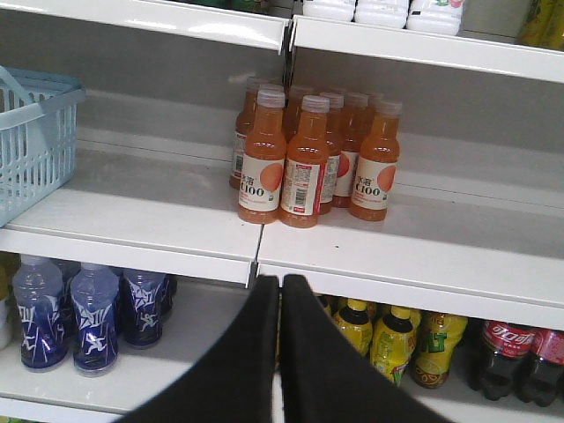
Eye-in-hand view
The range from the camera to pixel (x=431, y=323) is 75.8 centimeters.
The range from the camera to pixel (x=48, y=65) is 82.8 centimeters.
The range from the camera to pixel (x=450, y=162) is 85.9 centimeters.
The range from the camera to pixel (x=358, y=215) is 74.0 centimeters.
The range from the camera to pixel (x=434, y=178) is 87.0 centimeters.
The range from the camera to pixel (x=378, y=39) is 45.0 centimeters.
